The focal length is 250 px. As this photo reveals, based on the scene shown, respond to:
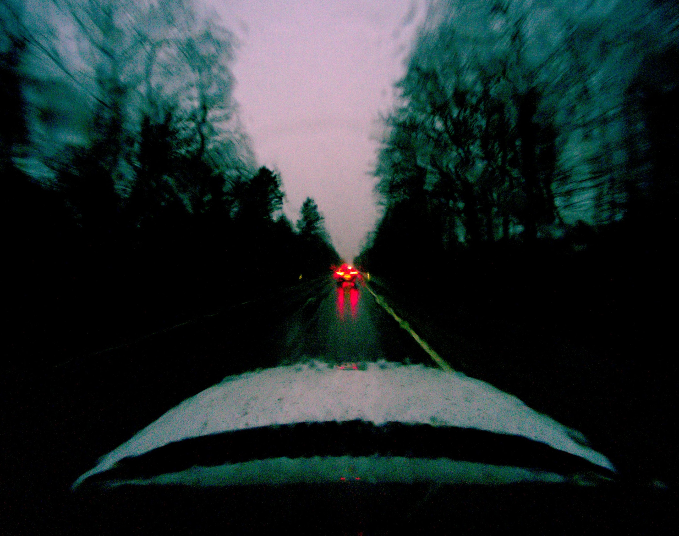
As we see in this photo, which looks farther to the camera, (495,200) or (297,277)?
(297,277)

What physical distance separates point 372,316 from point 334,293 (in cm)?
1399

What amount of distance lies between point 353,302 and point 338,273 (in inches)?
108

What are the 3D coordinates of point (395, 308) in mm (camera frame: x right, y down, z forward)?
(1944, 1571, 9631)

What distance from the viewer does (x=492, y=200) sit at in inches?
653

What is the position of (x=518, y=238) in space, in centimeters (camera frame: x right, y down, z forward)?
(1121, -180, 1633)

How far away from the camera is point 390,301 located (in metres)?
11.5

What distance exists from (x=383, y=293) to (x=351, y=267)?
711cm

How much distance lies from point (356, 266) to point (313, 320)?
1448 cm

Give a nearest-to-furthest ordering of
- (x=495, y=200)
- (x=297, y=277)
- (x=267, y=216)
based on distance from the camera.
(x=495, y=200)
(x=267, y=216)
(x=297, y=277)

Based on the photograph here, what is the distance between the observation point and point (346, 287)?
21.8 m

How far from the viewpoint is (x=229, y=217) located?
24682 millimetres

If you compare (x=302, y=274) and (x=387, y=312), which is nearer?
(x=387, y=312)

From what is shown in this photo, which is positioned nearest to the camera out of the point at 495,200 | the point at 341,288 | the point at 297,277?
the point at 495,200

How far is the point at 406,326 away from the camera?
662 centimetres

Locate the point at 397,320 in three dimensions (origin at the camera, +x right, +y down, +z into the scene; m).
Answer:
(1.59, 1.62, 7.65)

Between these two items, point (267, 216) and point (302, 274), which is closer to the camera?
point (267, 216)

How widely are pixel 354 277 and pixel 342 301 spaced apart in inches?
90.8

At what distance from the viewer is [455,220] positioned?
22.5 m

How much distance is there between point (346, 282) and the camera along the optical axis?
857 inches

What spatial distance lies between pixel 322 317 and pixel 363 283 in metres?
13.9

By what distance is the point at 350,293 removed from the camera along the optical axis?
21.7 metres

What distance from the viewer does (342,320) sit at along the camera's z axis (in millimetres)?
7294
